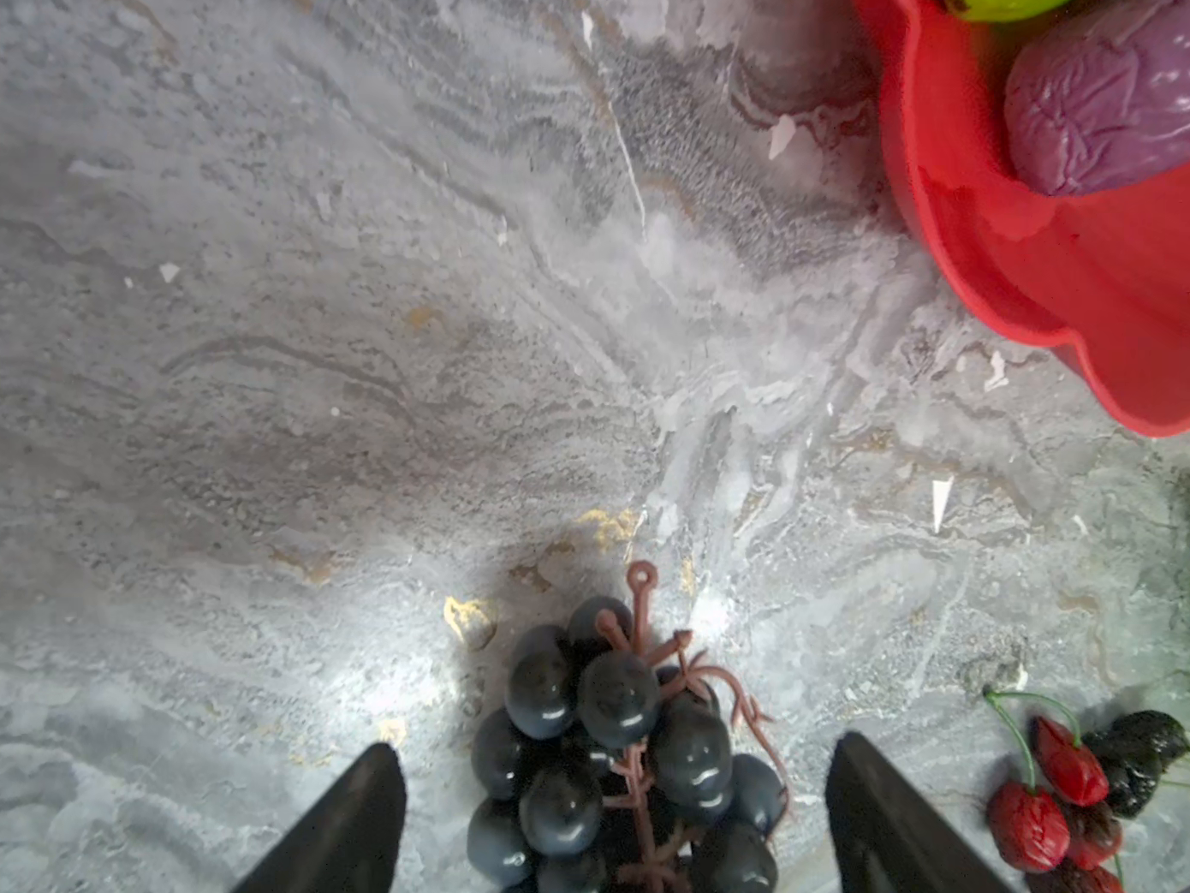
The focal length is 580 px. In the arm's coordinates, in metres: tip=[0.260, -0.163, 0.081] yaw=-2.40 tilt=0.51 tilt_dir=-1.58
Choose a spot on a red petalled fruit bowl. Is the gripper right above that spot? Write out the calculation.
Red petalled fruit bowl: at (1175, 273)
Where the gripper would land: (549, 669)
Offset right in the image ≈ 0.234 m
Offset up in the image ≈ 0.095 m
Image right, in the arm's axes = (cos(yaw), sin(yaw)) = (cos(-2.40), sin(-2.40)) = (-0.737, -0.675)
Image up, in the arm's axes = (-sin(yaw), cos(yaw)) = (0.675, -0.737)
Move = offset right · image right + offset up · image up = 0.234 · (-0.737, -0.675) + 0.095 · (0.675, -0.737) = (-0.108, -0.228) m
Target = tip + move = (0.260, -0.163) + (-0.108, -0.228) = (0.152, -0.391) m
Length of the move = √((-0.108)² + (-0.228)²) = 0.252 m
Lined up (within 0.02 m)? 0.252 ≥ 0.02, so no
